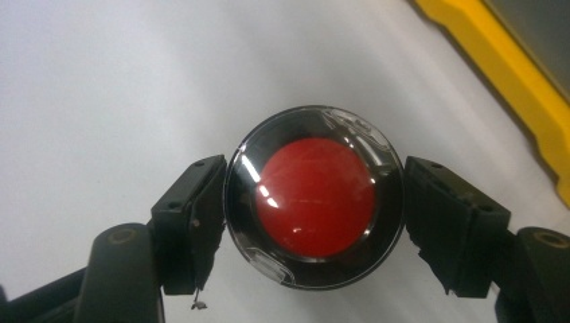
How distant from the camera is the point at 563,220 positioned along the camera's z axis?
15.9cm

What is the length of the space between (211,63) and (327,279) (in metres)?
0.125

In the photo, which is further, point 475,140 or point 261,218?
point 475,140

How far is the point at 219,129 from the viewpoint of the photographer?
0.504ft

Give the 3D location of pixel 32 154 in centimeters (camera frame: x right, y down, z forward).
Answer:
(-12.7, -0.3, 14.6)

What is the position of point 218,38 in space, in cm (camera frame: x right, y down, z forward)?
(-3.6, -6.7, 16.0)

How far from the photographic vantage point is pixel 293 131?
8.6cm

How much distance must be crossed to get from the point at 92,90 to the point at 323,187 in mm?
139

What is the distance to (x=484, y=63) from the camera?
15.3cm

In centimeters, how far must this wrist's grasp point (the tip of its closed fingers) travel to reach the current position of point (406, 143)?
7.6

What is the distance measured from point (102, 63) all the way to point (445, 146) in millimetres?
191

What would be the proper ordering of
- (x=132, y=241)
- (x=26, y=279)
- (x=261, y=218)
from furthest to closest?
(x=26, y=279), (x=261, y=218), (x=132, y=241)

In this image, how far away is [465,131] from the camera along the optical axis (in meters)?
0.162

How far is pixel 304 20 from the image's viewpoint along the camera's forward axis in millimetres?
165

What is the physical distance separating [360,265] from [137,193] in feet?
0.378

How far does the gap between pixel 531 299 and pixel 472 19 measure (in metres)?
0.142

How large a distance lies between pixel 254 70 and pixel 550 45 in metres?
0.140

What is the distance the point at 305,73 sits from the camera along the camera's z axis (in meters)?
0.161

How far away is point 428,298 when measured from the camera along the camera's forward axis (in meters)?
0.149

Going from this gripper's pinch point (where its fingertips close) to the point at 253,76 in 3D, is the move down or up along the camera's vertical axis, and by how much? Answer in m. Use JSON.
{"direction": "up", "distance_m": 0.053}

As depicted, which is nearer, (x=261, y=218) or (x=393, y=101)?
(x=261, y=218)

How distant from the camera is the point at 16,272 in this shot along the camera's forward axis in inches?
5.46

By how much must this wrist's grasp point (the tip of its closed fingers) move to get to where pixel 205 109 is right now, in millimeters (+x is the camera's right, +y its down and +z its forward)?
(-51, -34, 42)

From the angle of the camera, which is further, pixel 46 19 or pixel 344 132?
pixel 46 19

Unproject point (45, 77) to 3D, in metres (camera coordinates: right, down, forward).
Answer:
(-0.125, -0.044, 0.151)

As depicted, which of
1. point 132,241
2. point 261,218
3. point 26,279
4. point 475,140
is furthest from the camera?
point 475,140

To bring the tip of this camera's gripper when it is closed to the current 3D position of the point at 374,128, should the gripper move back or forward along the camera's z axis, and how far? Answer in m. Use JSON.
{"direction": "back", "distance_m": 0.025}
